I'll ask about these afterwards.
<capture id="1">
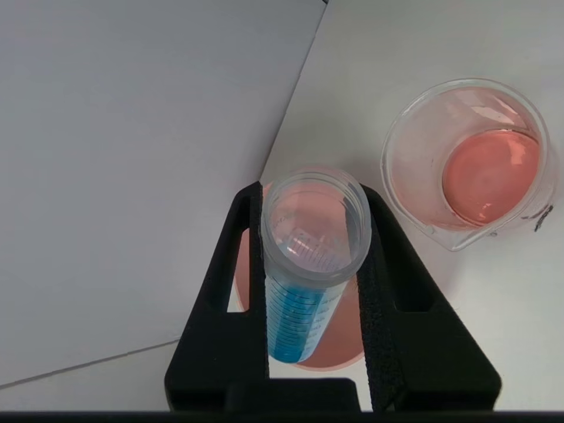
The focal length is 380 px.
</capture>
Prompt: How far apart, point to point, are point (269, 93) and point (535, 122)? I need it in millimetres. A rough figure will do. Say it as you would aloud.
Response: Two hundred fifty millimetres.

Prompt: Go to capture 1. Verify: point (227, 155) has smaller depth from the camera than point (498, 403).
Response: No.

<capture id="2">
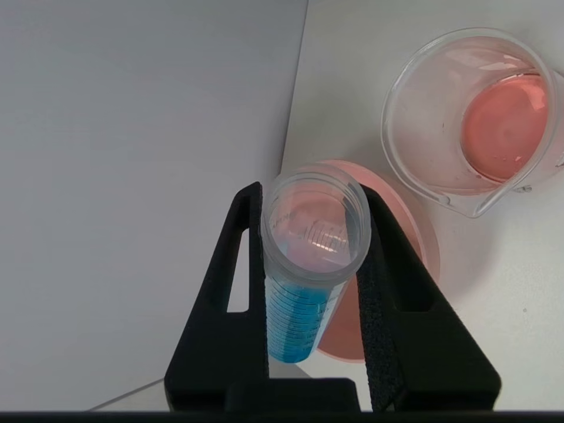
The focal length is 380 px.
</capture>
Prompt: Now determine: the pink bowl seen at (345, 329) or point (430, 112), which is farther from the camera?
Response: The pink bowl seen at (345, 329).

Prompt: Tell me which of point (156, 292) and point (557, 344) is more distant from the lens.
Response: Point (156, 292).

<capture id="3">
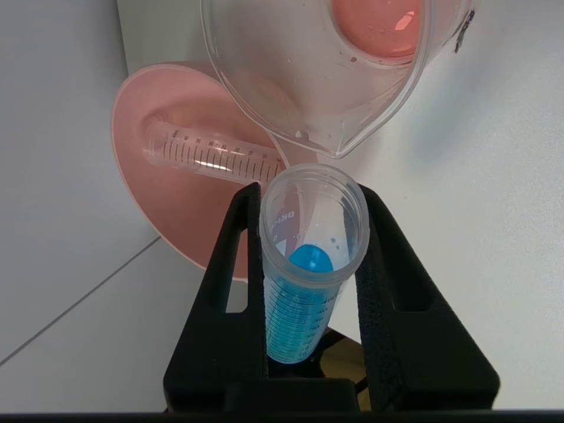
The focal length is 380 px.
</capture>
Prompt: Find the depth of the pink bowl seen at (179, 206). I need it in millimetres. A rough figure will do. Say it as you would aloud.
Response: Three hundred one millimetres.

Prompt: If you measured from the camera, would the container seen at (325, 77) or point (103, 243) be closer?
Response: The container seen at (325, 77).

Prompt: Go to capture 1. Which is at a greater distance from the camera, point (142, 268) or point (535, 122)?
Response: Point (142, 268).

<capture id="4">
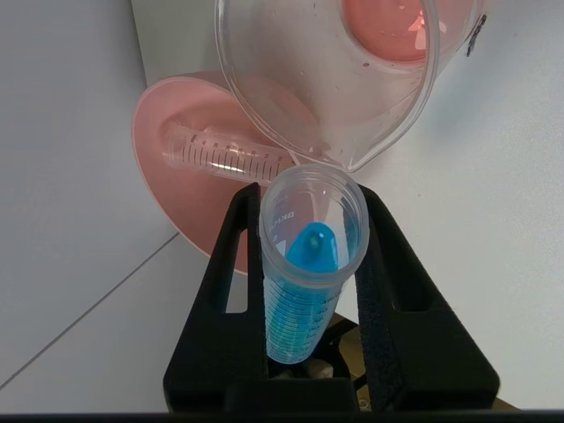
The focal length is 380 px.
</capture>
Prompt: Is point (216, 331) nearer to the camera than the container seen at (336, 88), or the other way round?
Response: Point (216, 331).

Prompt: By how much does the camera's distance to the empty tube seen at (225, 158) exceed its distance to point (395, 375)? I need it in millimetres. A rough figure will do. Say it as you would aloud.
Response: One hundred ninety-six millimetres.

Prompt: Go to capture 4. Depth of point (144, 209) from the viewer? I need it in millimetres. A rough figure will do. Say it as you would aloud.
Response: Four hundred three millimetres.

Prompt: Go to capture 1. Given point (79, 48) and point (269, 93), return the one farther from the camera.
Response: Point (269, 93).

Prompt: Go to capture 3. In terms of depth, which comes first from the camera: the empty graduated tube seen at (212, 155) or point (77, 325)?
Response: The empty graduated tube seen at (212, 155).

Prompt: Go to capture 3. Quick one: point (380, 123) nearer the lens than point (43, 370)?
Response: Yes.

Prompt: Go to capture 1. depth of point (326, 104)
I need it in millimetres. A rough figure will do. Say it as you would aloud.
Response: Three hundred seventy-three millimetres.

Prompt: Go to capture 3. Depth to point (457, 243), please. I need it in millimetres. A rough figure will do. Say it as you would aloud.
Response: Two hundred fifty-seven millimetres.

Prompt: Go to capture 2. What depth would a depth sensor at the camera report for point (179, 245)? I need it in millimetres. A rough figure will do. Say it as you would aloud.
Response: Three hundred fifty-three millimetres.

